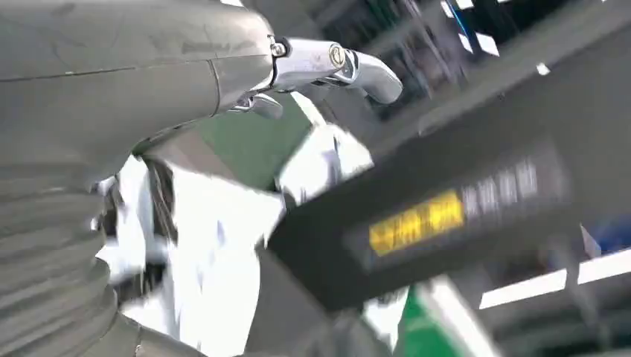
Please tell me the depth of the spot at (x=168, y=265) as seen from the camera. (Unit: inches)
8.5 inches
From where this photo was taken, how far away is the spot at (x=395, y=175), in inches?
9.8 inches
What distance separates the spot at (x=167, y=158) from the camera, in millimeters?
260 millimeters
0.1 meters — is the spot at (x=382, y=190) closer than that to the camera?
Nope
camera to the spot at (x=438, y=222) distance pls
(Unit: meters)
0.257 meters
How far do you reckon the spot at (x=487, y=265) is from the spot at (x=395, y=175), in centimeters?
11.1 centimeters
